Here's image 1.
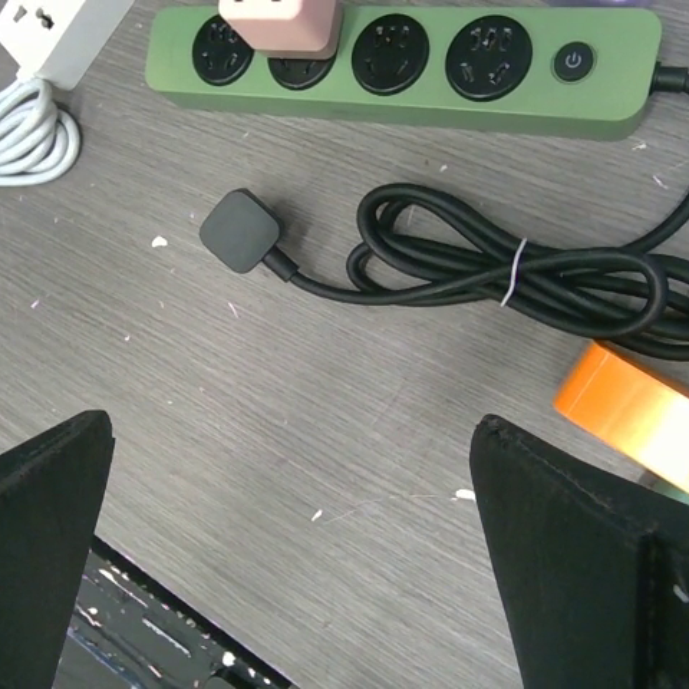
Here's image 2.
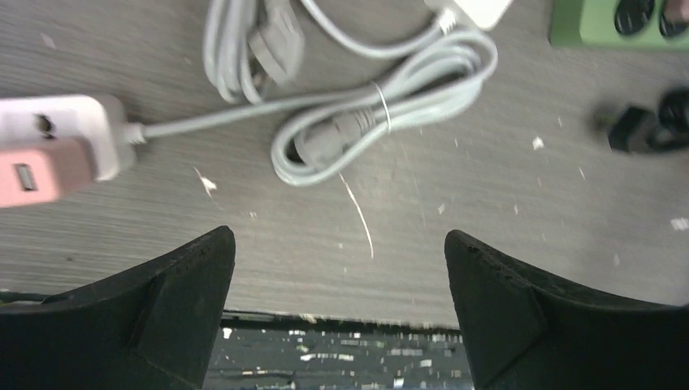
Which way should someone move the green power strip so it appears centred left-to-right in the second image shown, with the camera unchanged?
left
